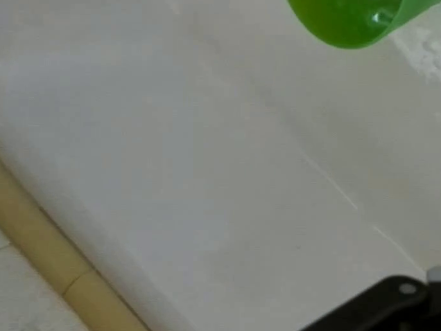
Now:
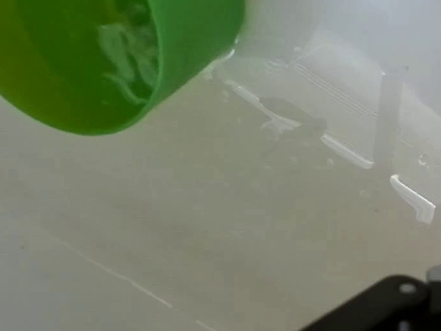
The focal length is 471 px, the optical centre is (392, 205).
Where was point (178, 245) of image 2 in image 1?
[366, 157]
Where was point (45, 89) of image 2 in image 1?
[319, 12]
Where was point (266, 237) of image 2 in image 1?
[435, 162]
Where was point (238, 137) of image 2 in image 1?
[432, 74]
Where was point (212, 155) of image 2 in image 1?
[409, 86]
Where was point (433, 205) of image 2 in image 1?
out of view
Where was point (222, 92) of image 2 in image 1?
[428, 34]
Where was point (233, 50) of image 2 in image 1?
out of view
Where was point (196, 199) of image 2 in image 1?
[388, 121]
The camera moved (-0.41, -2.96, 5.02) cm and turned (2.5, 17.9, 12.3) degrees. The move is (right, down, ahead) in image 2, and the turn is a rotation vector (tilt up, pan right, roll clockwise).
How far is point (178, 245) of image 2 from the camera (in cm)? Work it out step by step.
In image 1: (366, 157)
Lens distortion: small
Without the rotation = (366, 157) rotated by (-2.5, -17.9, -12.3) degrees = (204, 199)
Disparity in y = 199 − 245 = -46 px
Pixels from centre = 199 − 205 = -6 px
Depth = (focal length × move down − pixels from centre × move ahead) ÷ disparity = (471 × (-2.96) − (-6) × 5.02) ÷ (-46) = (-1394.16 − (-30.12)) ÷ (-46) = -1364.04 ÷ (-46) = 29.7 cm
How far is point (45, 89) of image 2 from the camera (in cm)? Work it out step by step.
In image 1: (319, 12)
Lens distortion: small
Without the rotation = (319, 12) rotated by (-2.5, -17.9, -12.3) degrees = (115, 53)
Disparity in x = 115 − 45 = 70 px
Pixels from centre = 115 − 392 = -277 px
Depth = (focal length × move right − pixels from centre × move ahead) ÷ disparity = (471 × (-0.41) − (-277) × 5.02) ÷ 70 = (-193.11 − (-1390.54)) ÷ 70 = 1197.43 ÷ 70 = 17.1 cm
